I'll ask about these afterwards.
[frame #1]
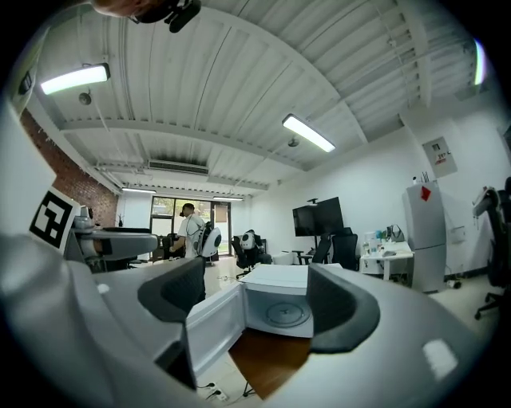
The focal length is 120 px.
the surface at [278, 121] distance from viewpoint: 2.04m
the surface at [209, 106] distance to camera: 1.65m
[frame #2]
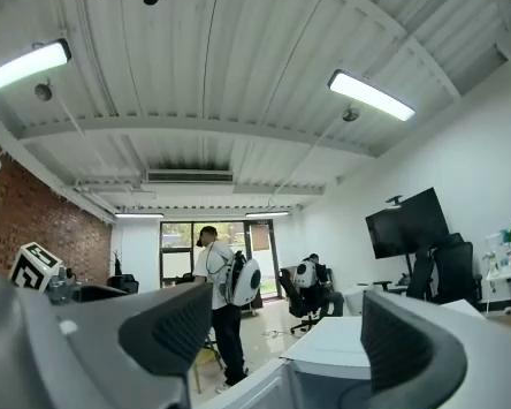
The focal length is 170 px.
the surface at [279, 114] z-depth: 2.22m
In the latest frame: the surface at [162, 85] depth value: 1.70m
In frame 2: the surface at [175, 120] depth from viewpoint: 2.14m
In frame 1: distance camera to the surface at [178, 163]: 2.93m
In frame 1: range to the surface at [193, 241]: 1.79m
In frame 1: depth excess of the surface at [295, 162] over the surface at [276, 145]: 0.61m
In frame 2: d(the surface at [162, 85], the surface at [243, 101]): 1.00m
